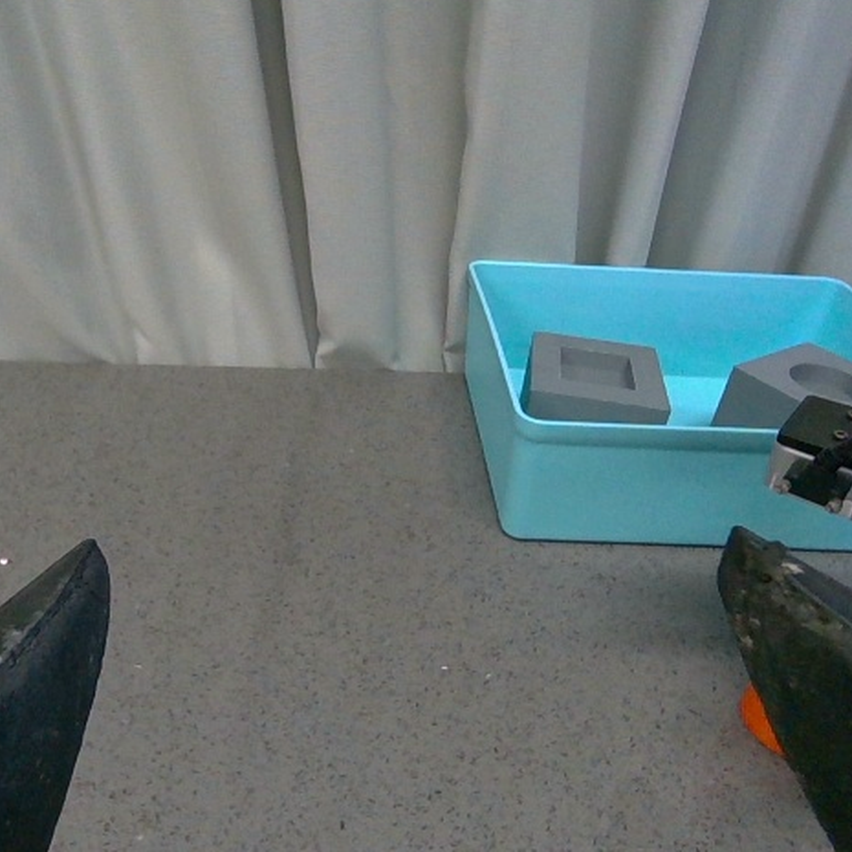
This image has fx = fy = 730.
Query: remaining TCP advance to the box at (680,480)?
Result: About 294 millimeters.
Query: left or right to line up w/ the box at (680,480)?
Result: Right.
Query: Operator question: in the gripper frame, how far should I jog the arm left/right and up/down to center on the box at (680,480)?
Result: 204 millimeters to the right, 189 millimeters down.
